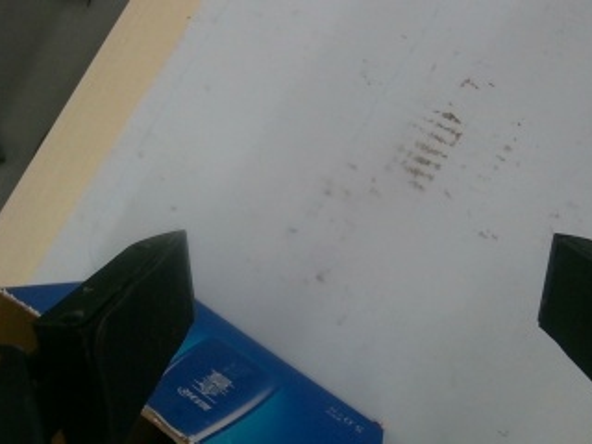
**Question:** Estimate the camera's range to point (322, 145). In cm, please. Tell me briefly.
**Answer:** Somewhere near 36.2 centimetres.

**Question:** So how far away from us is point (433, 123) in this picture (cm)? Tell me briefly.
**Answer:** 34.1 centimetres from the camera.

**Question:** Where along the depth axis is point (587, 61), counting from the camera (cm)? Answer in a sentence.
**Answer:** I'd estimate 31.7 centimetres.

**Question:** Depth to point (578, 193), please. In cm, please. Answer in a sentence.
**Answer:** It's about 31.2 centimetres away.

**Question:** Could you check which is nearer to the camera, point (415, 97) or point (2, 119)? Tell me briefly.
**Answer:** Point (415, 97), it seems.

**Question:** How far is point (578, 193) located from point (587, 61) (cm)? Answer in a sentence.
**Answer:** It's about 11.2 centimetres.

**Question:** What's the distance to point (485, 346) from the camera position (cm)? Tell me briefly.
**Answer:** 32.1 centimetres or so.

